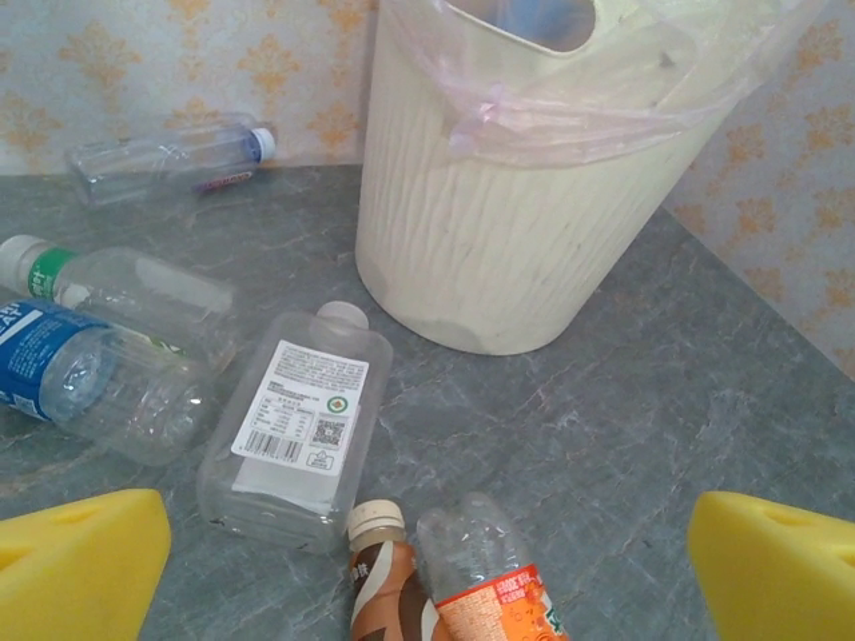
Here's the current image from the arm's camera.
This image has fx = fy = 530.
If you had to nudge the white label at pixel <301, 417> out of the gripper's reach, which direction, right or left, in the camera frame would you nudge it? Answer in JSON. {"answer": "left"}
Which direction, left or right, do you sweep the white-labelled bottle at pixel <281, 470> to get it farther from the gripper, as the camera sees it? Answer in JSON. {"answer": "left"}
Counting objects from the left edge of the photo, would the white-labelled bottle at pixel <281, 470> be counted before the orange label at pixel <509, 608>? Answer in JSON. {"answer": "yes"}
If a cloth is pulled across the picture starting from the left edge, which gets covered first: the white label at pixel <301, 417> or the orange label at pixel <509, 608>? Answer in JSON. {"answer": "the white label"}
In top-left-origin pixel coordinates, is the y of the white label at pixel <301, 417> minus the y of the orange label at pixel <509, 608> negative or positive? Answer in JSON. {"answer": "negative"}
